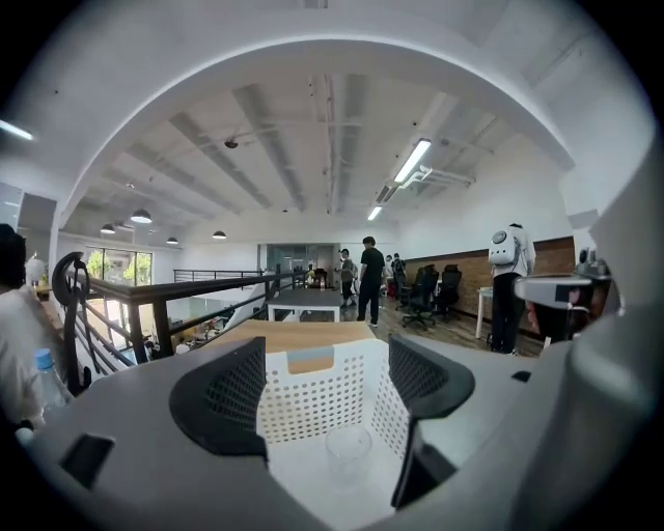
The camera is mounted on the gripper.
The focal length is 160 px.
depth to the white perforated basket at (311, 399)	9.2 in.
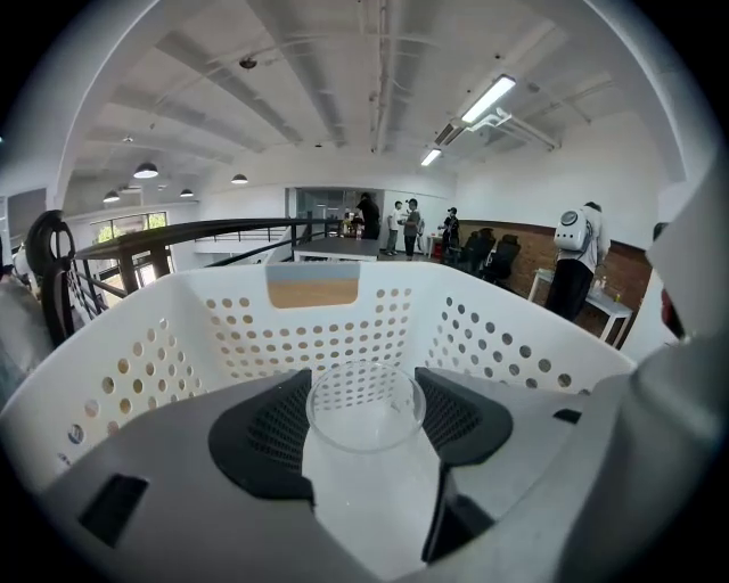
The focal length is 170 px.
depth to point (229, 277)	5.2 in.
